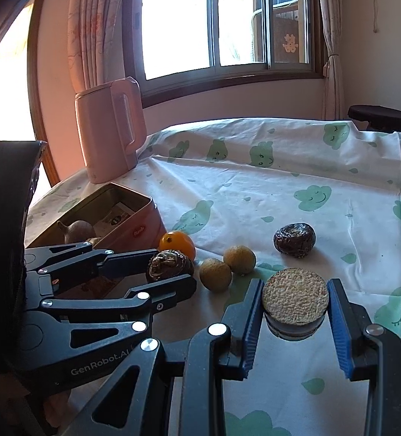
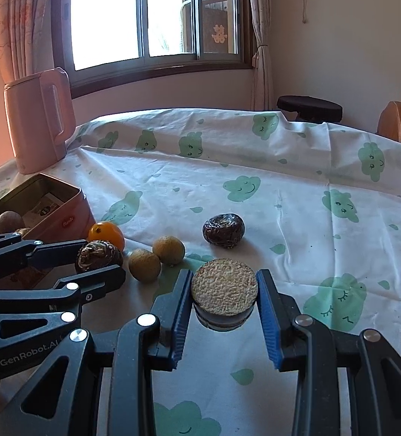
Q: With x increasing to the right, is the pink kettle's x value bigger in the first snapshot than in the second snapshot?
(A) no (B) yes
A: (B) yes
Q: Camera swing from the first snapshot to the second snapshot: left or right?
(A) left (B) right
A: (B) right
